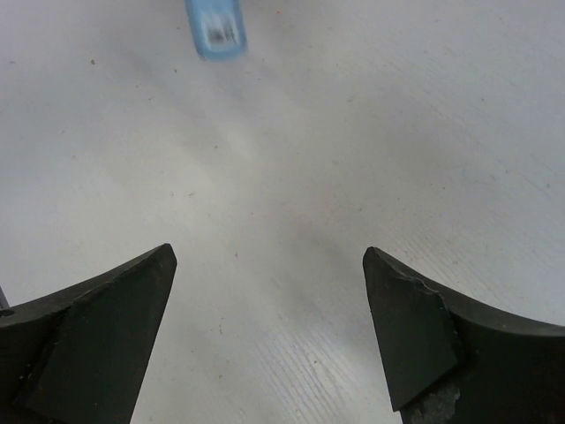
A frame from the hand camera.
How far is the surface at column 51, row 208 from where the picture was taken, in millimetres? Leave out the unit. -> 333
How far is the surface at column 244, row 240 from where the picture was taken, in millimetres? Leave out the unit. -> 270
How far is the surface at column 548, row 306 from where the picture was taken, in millimetres? Leave out the unit. -> 206
How far is the surface at column 447, row 255 from where the picture was taken, in millimetres? Leave out the unit. -> 227
How far is the surface at column 154, row 261 from where the picture was taken, in millimetres? Leave out the unit. -> 127
How far is the surface at column 278, row 294 from where the picture was taken, in millimetres? Leave out the unit. -> 254
Looking at this photo, what's the depth of the surface at column 227, row 403, in millimetres? Leave out the unit. -> 247
